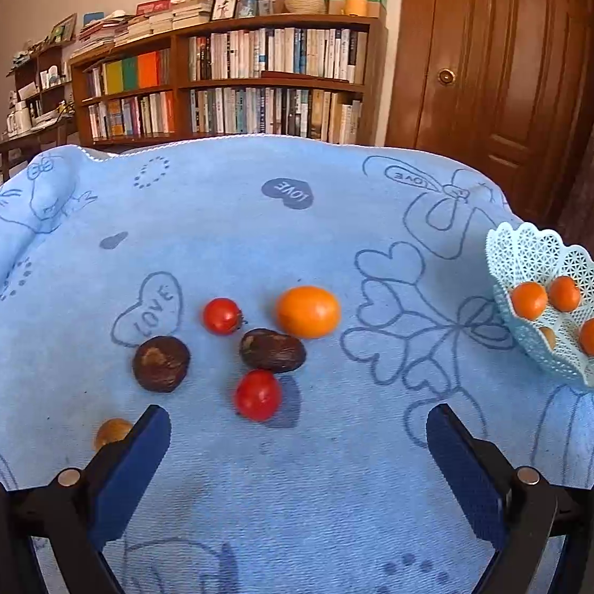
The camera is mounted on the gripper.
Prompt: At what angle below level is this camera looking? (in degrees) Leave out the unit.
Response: 45

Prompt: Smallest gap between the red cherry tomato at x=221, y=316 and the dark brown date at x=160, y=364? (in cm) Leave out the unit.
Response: 2.7

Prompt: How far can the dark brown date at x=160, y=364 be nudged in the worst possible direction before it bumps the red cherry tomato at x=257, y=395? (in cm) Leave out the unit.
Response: 3.7

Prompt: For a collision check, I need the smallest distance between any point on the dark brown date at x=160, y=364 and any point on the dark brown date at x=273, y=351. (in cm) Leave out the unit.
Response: 3.4

